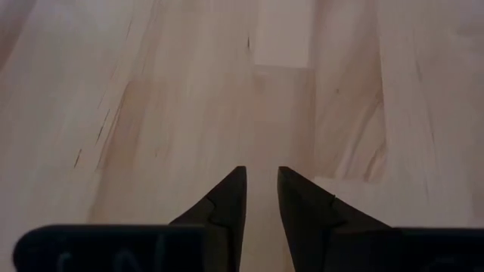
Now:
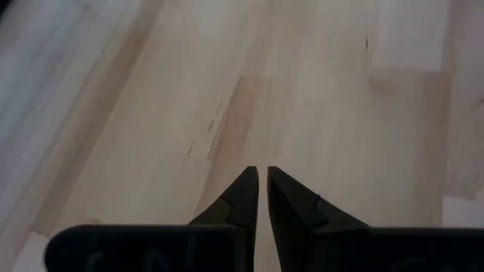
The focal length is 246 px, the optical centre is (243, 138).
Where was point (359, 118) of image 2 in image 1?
[243, 114]
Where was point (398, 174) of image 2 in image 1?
[276, 162]
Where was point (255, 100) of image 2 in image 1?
[145, 103]
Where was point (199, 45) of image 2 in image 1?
[82, 46]
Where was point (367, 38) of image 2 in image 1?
[248, 39]
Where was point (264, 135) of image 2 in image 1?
[155, 138]
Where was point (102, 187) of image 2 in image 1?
out of view
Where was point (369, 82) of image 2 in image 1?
[250, 80]
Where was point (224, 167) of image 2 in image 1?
[115, 175]
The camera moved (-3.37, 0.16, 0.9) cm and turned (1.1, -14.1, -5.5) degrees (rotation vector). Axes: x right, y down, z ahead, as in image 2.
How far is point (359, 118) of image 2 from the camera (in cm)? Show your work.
Match in image 1: (243, 114)
Lens distortion: small
With the camera's turn undone = (243, 114) rotated by (-1.1, 14.1, 5.5) degrees = (307, 121)
Shift in x = 307 − 359 = -52 px
Pixels from centre = 307 − 243 = 64 px
Depth = (focal length × move right − pixels from centre × move ahead) / shift = (246 × (-3.37) − 64 × 0.9) / (-52) = (-829.02 − 57.6) / (-52) = -886.62 / (-52) = 17.1 cm
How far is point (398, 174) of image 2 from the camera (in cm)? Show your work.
Match in image 1: (276, 162)
Lens distortion: small
With the camera's turn undone = (276, 162) rotated by (-1.1, 14.1, 5.5) degrees = (338, 175)
Shift in x = 338 − 398 = -60 px
Pixels from centre = 338 − 243 = 95 px
Depth = (focal length × move right − pixels from centre × move ahead) / shift = (246 × (-3.37) − 95 × 0.9) / (-60) = (-829.02 − 85.5) / (-60) = -914.52 / (-60) = 15.2 cm
